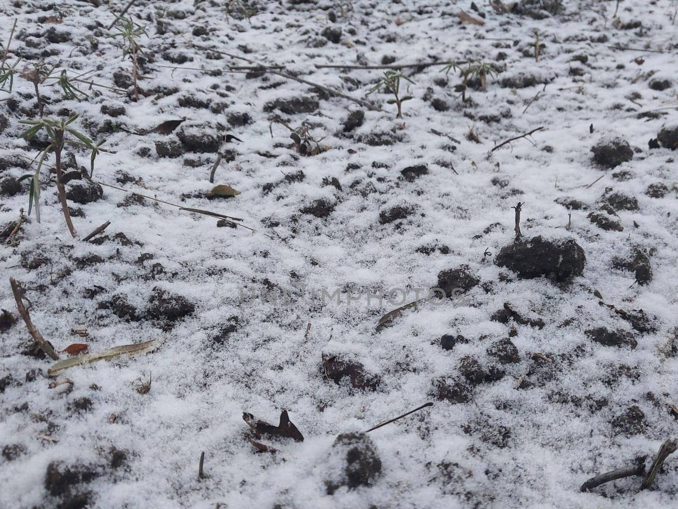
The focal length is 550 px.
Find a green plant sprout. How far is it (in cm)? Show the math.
Location: (57, 149)
Endpoints: (39, 221), (60, 119)
Apparent span = sqrt((60 - 39)**2 + (221 - 119)**2) = 104 px
Physical span ~ 10.0 cm
Distance from the camera = focal length * physical span / apparent span = 550 * 10.0 / 104 = 52.9 cm
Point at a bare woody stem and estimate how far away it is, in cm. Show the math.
Location: (60, 183)
Endpoints: (57, 131), (71, 236)
Apparent span = sqrt((71 - 57)**2 + (236 - 131)**2) = 106 px
Physical span ~ 10.4 cm
Distance from the camera = focal length * physical span / apparent span = 550 * 10.4 / 106 = 54.0 cm
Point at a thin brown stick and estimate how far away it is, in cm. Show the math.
Location: (307, 82)
Endpoints: (216, 49), (382, 109)
Apparent span = sqrt((382 - 216)**2 + (109 - 49)**2) = 177 px
Physical span ~ 26.9 cm
Distance from the camera = focal length * physical span / apparent span = 550 * 26.9 / 177 = 83.6 cm
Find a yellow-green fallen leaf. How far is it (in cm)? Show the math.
Location: (104, 355)
Endpoints: (49, 368), (162, 342)
Apparent span = sqrt((162 - 49)**2 + (368 - 342)**2) = 116 px
Physical span ~ 9.8 cm
Distance from the camera = focal length * physical span / apparent span = 550 * 9.8 / 116 = 46.5 cm
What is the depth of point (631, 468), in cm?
39.6
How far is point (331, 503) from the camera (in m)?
0.379
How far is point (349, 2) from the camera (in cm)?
117.5
